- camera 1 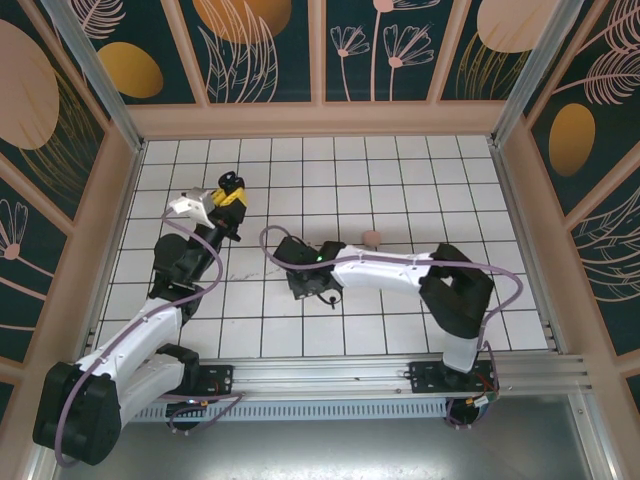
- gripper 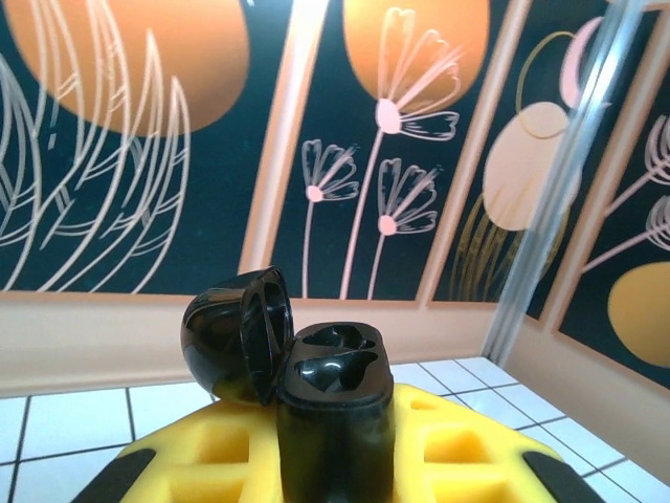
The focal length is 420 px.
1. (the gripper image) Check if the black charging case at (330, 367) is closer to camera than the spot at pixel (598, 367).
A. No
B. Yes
B. Yes
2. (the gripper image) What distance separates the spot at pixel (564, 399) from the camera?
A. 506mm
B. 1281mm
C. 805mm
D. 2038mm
C. 805mm
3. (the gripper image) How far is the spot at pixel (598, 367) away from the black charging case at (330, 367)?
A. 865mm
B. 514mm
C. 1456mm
A. 865mm
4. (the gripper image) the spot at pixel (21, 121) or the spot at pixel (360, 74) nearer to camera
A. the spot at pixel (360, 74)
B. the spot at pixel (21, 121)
B. the spot at pixel (21, 121)
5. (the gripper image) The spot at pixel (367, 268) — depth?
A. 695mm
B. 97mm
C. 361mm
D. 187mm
A. 695mm
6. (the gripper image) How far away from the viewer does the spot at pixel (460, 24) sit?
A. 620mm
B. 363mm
A. 620mm
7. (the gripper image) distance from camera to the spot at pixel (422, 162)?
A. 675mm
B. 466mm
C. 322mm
A. 675mm
